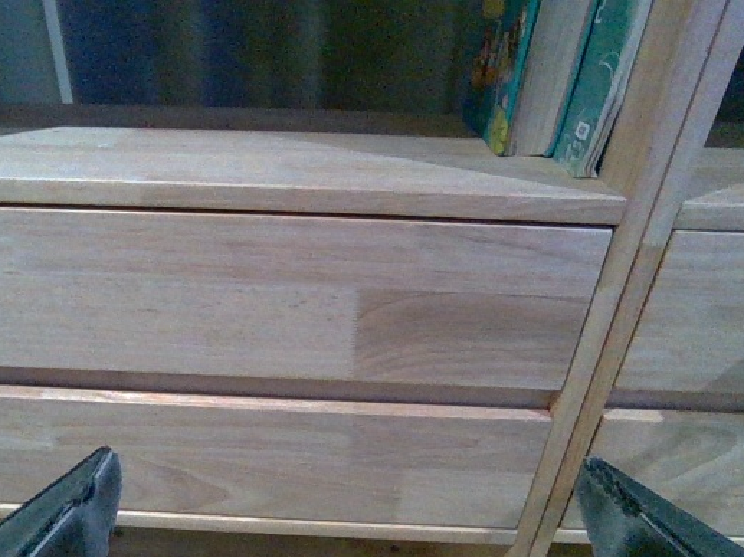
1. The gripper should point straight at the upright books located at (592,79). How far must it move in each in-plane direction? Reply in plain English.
Shift it 19.8 cm right and 3.6 cm up.
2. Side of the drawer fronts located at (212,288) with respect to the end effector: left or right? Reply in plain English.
My answer: left.
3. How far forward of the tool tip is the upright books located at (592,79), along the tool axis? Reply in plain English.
Still 35.9 cm.
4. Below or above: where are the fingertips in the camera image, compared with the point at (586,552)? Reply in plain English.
In the camera image, the fingertips are above the point at (586,552).
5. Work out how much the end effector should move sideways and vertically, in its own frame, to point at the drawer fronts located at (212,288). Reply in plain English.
Go 6.8 cm left and 9.8 cm down.
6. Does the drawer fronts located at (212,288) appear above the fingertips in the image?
Yes.
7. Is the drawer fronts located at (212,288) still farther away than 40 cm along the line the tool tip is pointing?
No
